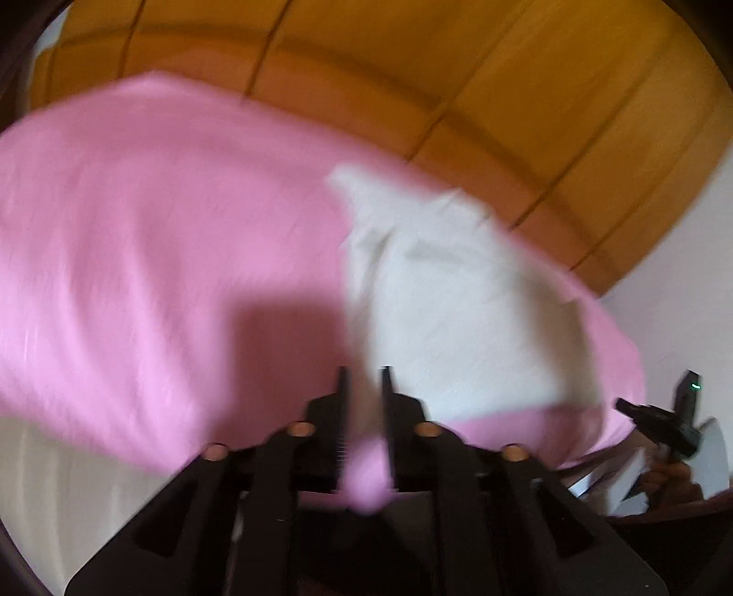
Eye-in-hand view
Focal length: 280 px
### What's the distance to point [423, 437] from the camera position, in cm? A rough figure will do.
7 cm

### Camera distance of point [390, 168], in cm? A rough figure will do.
51 cm

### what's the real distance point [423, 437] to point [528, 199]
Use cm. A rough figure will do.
77 cm

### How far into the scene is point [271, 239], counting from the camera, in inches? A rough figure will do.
9 in

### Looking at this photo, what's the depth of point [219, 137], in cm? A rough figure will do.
30 cm

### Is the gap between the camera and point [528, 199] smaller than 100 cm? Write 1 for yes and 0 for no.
1

